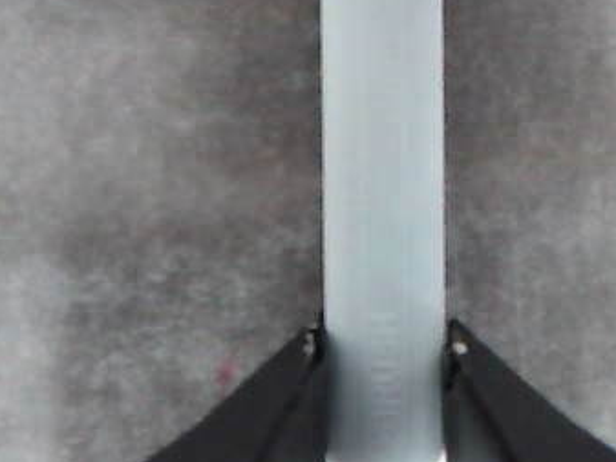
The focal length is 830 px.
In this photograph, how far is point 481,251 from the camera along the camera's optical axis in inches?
5.49

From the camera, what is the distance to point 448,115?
14.0 cm

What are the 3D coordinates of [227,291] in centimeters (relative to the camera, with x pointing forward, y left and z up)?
(13.6, 1.3, -1.0)

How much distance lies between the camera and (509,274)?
0.458 feet

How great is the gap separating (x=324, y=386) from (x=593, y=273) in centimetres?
5.2

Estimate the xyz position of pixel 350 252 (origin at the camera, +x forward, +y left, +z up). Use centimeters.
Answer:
(11.7, -0.6, -0.3)

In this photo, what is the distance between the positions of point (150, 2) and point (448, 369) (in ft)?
0.249

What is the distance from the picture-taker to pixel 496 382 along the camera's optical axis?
0.107 metres

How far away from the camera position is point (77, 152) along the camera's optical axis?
0.136 m

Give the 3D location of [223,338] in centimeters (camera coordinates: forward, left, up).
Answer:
(13.6, 1.3, -1.7)

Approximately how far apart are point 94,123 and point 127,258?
0.88 inches

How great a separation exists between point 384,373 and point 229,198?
0.040 meters

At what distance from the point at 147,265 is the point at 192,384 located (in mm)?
20

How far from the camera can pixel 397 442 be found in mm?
119

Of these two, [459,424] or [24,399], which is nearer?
[459,424]

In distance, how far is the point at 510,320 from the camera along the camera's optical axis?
13.9 cm

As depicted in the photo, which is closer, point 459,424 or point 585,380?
point 459,424

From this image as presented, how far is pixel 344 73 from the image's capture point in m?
0.114

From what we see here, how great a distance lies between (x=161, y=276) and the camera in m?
0.136

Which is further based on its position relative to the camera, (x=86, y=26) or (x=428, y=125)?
(x=86, y=26)
